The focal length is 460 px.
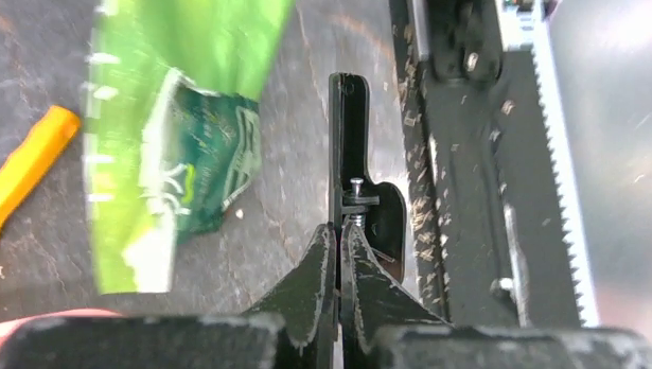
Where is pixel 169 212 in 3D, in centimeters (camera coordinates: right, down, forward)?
(-7.5, 1.4, 22.4)

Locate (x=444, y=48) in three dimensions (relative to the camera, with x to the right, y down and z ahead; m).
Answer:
(0.113, -0.130, 0.429)

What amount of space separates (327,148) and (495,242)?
0.171 metres

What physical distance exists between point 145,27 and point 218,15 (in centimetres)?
4.8

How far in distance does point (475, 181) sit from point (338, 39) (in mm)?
187

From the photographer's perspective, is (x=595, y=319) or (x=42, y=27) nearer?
(x=595, y=319)

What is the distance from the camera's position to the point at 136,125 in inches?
8.81

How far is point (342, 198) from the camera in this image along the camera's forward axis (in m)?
0.149

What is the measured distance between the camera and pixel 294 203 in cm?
40.6

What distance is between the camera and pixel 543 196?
40.5cm

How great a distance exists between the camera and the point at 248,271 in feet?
1.293

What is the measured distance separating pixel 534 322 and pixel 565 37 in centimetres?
27.6

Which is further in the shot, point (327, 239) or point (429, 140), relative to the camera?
point (429, 140)

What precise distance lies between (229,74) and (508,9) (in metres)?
0.317

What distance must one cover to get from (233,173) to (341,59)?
0.174 m

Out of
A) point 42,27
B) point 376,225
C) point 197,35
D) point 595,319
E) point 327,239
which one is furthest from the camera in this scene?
point 42,27

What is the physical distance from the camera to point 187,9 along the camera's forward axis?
0.250 meters

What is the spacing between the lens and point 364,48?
1.437ft

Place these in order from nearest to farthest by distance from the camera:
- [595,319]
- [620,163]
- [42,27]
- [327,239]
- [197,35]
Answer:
[327,239] < [197,35] < [595,319] < [620,163] < [42,27]

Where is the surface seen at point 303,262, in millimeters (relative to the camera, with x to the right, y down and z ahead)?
(-5, 18, 110)

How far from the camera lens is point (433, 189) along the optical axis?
41.1cm

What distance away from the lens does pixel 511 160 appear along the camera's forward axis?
412 mm

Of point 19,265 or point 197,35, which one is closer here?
point 197,35
